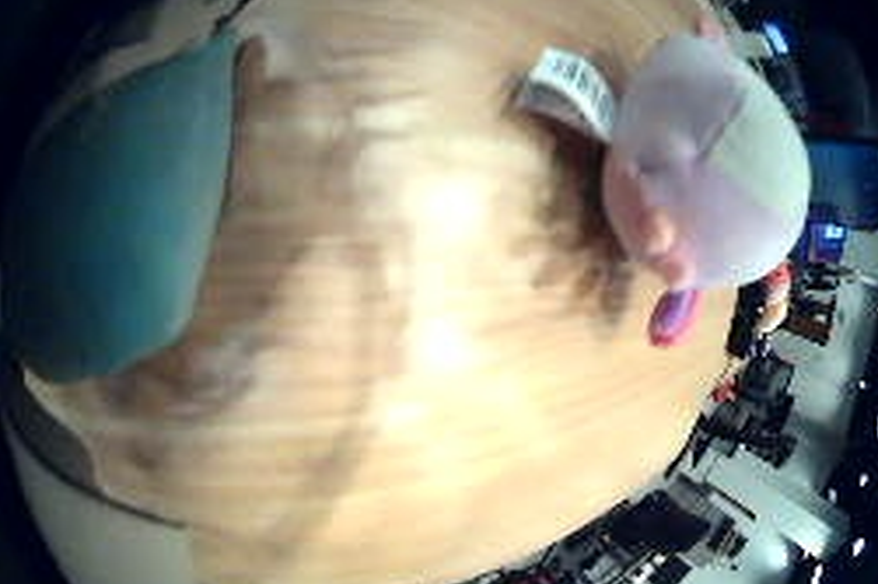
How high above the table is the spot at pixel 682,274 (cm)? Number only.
5.4
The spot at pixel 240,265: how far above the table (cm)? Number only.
0.0
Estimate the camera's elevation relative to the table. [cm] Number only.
9.0
